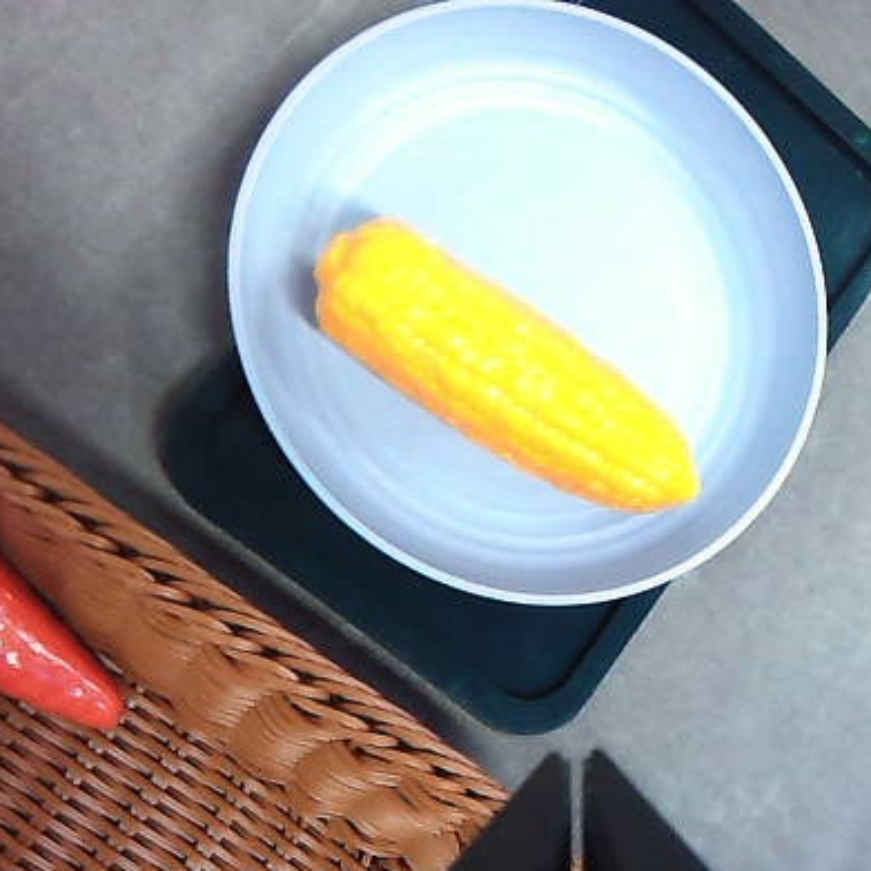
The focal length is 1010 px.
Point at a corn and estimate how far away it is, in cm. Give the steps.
Pixel: (502, 364)
Endpoints: (325, 252), (687, 500)
Span in the image = sqrt((687 - 325)^2 + (500 - 252)^2) = 439 px
True span ≈ 14.2 cm
Distance = focal length * true span / span in the image = 1010 * 14.2 / 439 = 32.7 cm
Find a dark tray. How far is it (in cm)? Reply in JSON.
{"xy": [520, 662], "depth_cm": 34.7}
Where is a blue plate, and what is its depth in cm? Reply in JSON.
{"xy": [736, 212], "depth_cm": 37.0}
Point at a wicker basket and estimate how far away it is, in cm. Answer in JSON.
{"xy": [186, 869], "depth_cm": 30.5}
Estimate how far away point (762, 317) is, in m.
0.369
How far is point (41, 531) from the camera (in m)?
0.264
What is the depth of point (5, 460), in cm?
25.8
